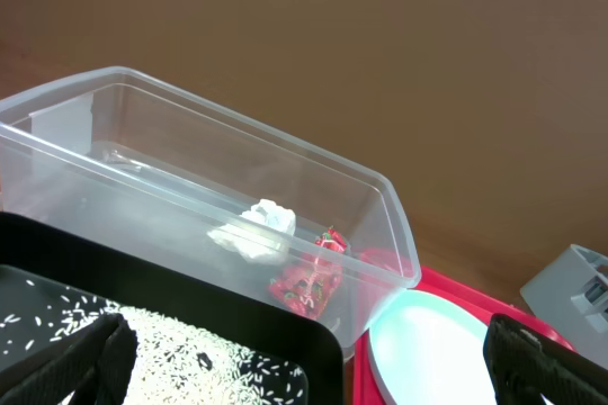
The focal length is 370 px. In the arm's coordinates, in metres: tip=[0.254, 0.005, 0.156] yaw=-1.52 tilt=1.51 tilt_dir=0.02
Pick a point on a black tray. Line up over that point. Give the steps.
Black tray: at (8, 251)
Spot straight below the gripper: below the image
Gap right in the image ≈ -0.162 m
Gap up in the image ≈ 0.136 m
Image right, in the arm's axes = (cos(yaw), sin(yaw)) = (cos(-1.52), sin(-1.52)) = (0.051, -0.999)
Image up, in the arm's axes = (-sin(yaw), cos(yaw)) = (0.999, 0.051)
Move = gap right × image right + gap up × image up = -0.162 × (0.051, -0.999) + 0.136 × (0.999, 0.051) = (0.128, 0.169) m
Target = tip + move = (0.254, 0.005) + (0.128, 0.169) = (0.382, 0.174) m
Length of the move = √(0.128² + 0.169²) = 0.212 m
Lined up already (within 0.02 m)? 0.212 ≥ 0.02, so no
